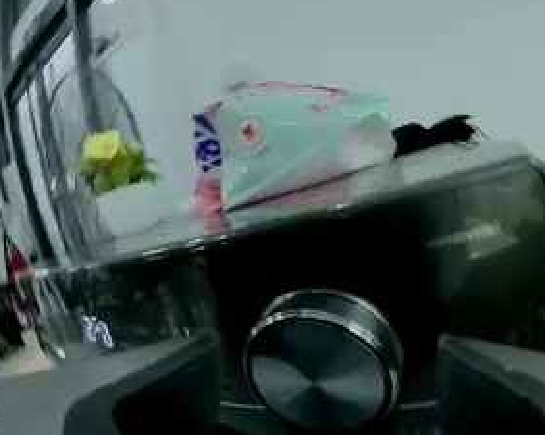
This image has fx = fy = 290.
Which is the more faraway one, the silver dial seen at x=324, y=358 or the spot at pixel x=172, y=91?
Answer: The spot at pixel x=172, y=91
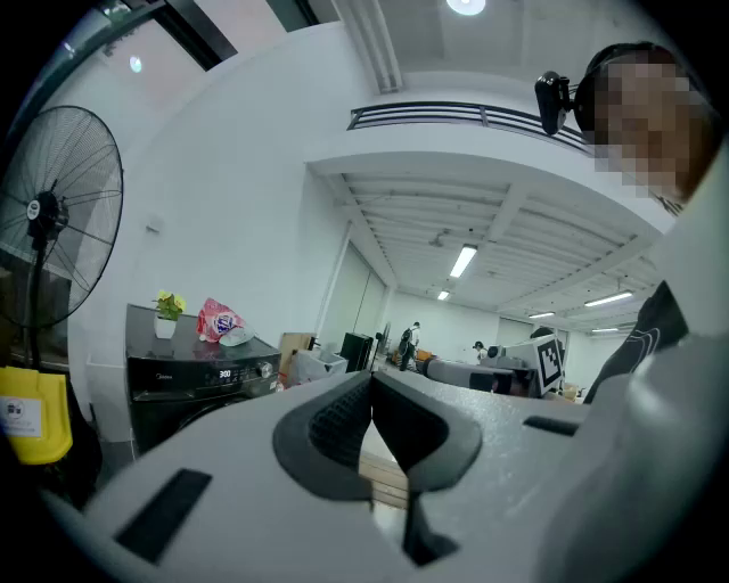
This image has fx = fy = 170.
Which is the more faraway one, the spot at pixel x=449, y=290 or the spot at pixel x=228, y=173?
Answer: The spot at pixel x=449, y=290
